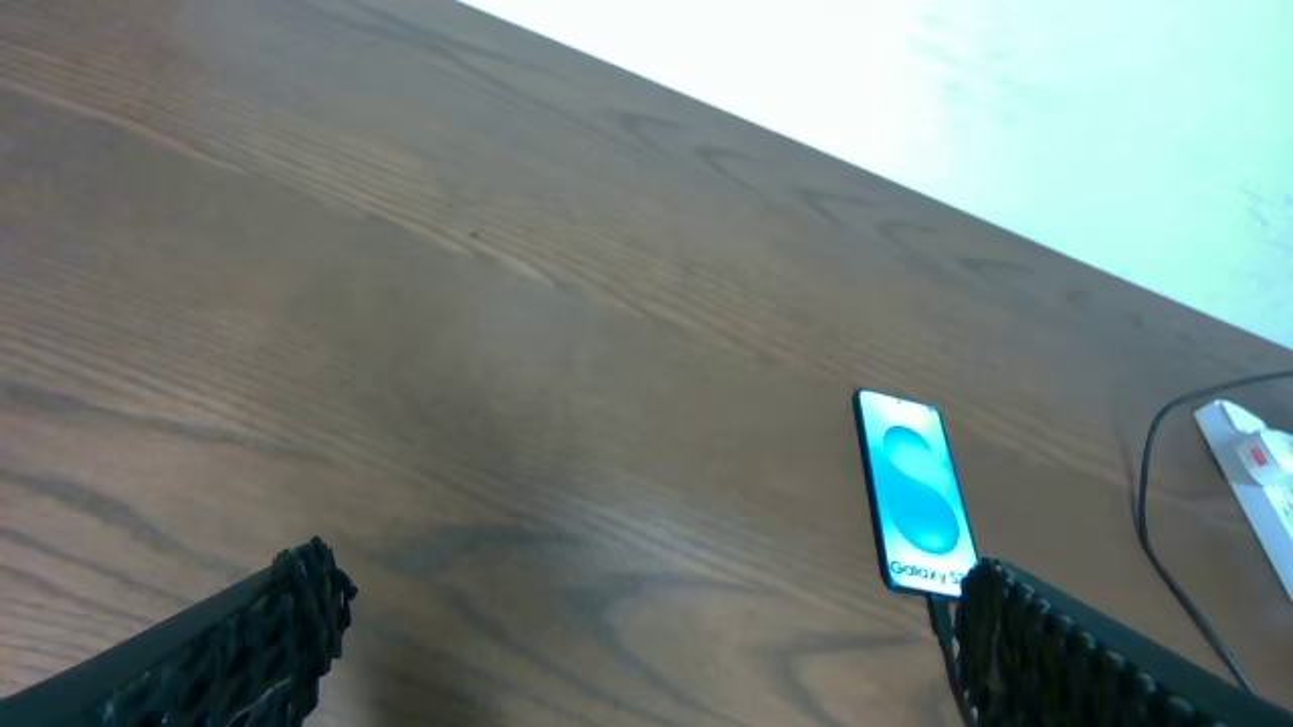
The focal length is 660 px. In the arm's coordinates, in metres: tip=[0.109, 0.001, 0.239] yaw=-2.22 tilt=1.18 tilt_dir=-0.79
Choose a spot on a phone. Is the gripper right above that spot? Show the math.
Phone: pixel (926, 552)
Going straight down, the gripper lands: below the picture
Error right in the picture: about 0.280 m
Error up in the picture: about 0.149 m
Picture right, in the arm's axes = (cos(yaw), sin(yaw)) = (cos(-2.22), sin(-2.22)) = (-0.605, -0.797)
Picture up, in the arm's axes = (-sin(yaw), cos(yaw)) = (0.797, -0.605)
Move = error right * picture right + error up * picture up = 0.280 * (-0.605, -0.797) + 0.149 * (0.797, -0.605) = (-0.051, -0.313) m
Goal = tip + move = (0.109, 0.001) + (-0.051, -0.313) = (0.058, -0.312) m
Length of the move = sqrt((-0.051)^2 + (-0.313)^2) = 0.317 m
Lined up (within 0.02 m)? 0.317 >= 0.02, so no
